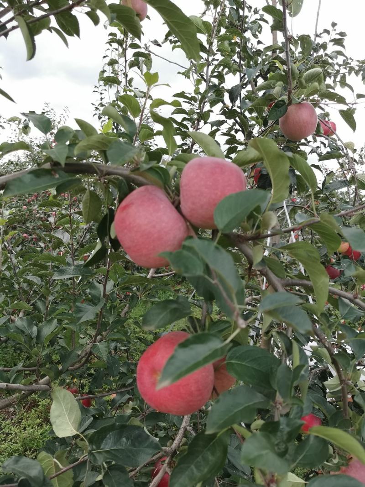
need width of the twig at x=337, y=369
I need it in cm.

0.6 cm

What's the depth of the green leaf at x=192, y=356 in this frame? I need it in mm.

438 mm

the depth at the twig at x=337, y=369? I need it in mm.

615 mm

